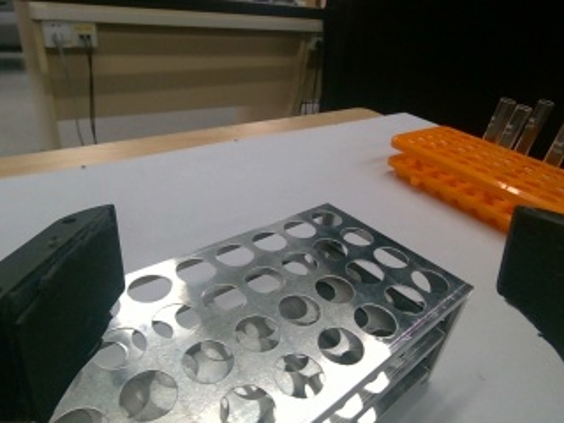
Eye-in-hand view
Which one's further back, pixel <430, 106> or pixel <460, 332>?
Pixel <430, 106>
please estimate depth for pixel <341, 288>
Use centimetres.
About 18.5 cm
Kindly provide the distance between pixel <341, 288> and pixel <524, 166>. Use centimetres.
About 36.9 cm
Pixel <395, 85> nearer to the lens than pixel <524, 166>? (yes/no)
No
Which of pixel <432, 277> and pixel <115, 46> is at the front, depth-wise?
Pixel <432, 277>
